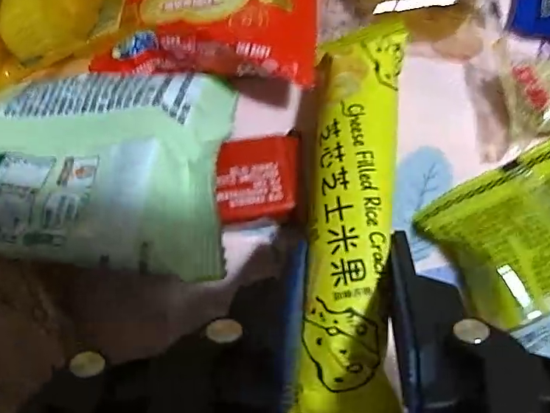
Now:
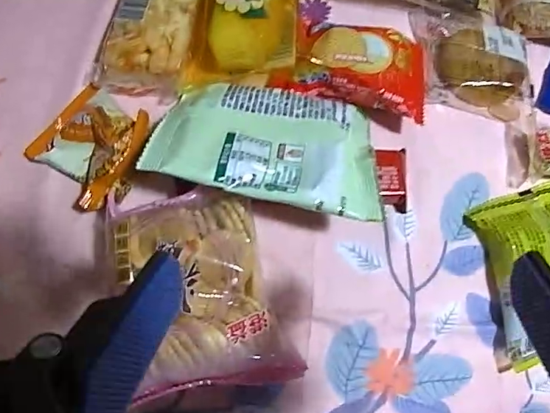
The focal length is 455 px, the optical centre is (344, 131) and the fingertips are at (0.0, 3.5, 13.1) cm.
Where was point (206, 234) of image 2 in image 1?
out of view
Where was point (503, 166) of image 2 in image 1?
[470, 130]
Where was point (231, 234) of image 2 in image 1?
[16, 314]
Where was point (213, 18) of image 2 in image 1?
out of view
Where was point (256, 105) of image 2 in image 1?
[50, 104]
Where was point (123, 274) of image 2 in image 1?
out of view
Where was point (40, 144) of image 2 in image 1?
out of view
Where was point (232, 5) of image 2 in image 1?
out of view
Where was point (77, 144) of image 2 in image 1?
out of view
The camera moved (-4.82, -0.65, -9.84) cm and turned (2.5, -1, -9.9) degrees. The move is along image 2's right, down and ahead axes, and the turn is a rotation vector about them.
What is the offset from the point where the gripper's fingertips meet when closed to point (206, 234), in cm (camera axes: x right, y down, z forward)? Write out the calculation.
In image 1: out of view, so can't triangulate
Depth ≈ 18.9 cm
Right of the camera ≈ -6.0 cm
Down from the camera ≈ 4.5 cm
From the fingertips = (right, down, depth) − fingertips = (-6.0, 4.5, 18.9) − (0.0, 3.5, 13.1) = (-6.0, 1.0, 5.8) cm
If I closed now, would that point be between the fingertips? no
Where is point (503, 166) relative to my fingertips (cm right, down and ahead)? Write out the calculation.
In image 1: (470, 130)
Lens distortion: too large to triangulate
Depth ≈ 27.1 cm
Right of the camera ≈ 9.9 cm
Down from the camera ≈ 2.2 cm
From the fingertips = (right, down, depth) − fingertips = (9.9, 2.2, 27.1) − (0.0, 3.5, 13.1) = (9.9, -1.3, 14.0) cm
If I closed now, would that point be between the fingertips? no
